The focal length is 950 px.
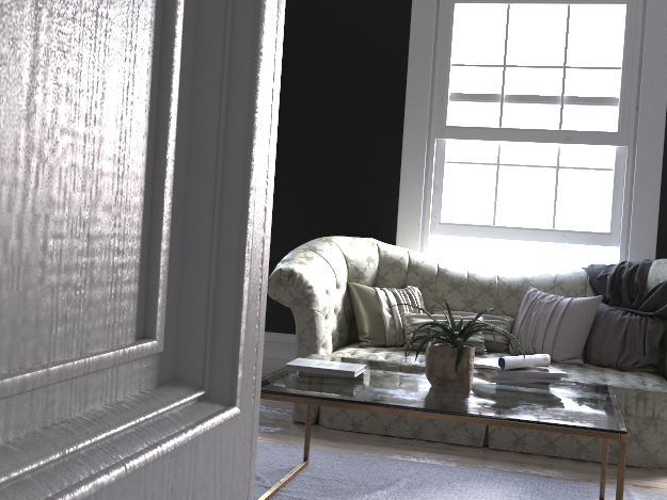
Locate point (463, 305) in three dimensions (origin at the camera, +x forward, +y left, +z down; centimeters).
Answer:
(641, -88, 37)

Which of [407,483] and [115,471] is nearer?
[115,471]

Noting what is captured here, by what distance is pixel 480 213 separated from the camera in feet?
23.2

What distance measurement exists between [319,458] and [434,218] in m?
2.72

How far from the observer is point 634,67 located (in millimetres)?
6719

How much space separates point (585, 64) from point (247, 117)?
633 centimetres

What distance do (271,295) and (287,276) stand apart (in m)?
0.16

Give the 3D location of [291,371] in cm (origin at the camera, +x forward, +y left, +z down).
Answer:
(416, 18, 53)

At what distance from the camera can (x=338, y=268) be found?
6.19m

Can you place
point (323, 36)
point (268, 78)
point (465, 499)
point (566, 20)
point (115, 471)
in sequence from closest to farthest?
point (115, 471) → point (268, 78) → point (465, 499) → point (566, 20) → point (323, 36)

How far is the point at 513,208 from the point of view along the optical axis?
7.01m

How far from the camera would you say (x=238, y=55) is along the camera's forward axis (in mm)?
898

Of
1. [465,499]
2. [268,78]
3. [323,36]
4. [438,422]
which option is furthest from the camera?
[323,36]

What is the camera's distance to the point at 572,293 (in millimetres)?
6268

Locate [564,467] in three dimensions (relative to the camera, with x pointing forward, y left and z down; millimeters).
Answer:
(5104, -1234, 1166)

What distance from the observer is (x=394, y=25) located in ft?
23.7

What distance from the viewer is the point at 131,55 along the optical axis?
0.75 m

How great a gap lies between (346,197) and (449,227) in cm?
84

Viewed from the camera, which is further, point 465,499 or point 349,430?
point 349,430

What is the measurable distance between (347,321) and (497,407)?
105 inches

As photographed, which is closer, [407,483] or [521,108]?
[407,483]

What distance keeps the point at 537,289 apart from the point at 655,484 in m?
1.78

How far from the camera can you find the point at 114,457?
0.68 meters
